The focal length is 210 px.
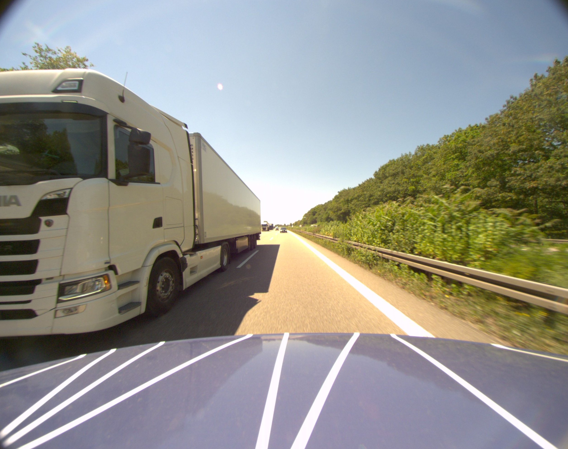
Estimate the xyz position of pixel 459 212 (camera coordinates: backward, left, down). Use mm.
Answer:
(-5364, -4592, -296)

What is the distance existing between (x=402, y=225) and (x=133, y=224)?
21.9 ft

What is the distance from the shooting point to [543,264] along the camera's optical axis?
3320 mm

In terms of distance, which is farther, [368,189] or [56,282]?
[368,189]

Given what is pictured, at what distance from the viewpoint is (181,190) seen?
4.63 m

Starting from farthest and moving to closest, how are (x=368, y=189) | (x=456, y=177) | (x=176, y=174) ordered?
(x=368, y=189) > (x=456, y=177) > (x=176, y=174)

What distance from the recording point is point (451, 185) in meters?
34.9

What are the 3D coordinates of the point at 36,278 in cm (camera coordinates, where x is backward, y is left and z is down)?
(-262, 308, 68)

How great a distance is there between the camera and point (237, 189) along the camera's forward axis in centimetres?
993

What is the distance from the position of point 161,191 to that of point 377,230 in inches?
271

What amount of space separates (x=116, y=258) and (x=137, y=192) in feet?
3.49

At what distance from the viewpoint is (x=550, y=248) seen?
412 centimetres

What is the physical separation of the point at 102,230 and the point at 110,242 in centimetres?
18

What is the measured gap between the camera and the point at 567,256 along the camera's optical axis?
10.4ft

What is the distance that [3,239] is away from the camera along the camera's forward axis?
2685mm

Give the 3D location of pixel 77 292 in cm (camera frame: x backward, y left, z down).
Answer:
(-264, 261, 86)

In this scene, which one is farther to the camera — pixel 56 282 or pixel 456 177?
pixel 456 177

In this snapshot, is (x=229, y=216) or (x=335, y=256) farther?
(x=335, y=256)

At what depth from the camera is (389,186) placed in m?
49.8

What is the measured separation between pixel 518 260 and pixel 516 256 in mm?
81

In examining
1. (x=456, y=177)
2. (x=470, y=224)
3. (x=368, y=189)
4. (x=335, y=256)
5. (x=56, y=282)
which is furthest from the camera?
(x=368, y=189)

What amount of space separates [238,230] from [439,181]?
124 ft

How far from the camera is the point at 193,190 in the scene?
517cm
